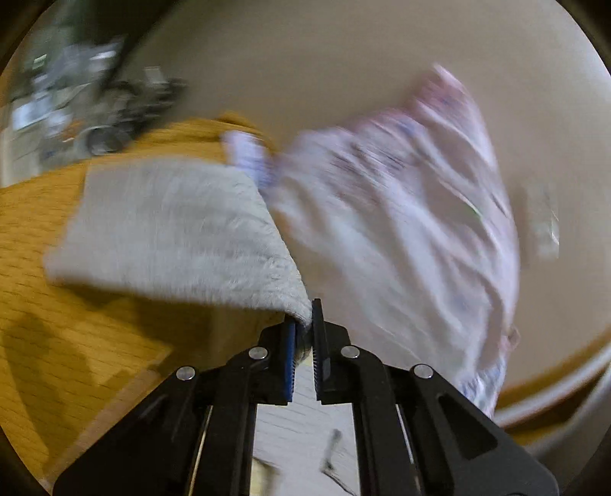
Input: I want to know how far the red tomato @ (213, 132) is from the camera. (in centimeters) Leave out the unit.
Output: not in the image
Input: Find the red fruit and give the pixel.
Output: red fruit not visible
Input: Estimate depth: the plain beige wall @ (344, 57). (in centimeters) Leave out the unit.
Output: 29.1
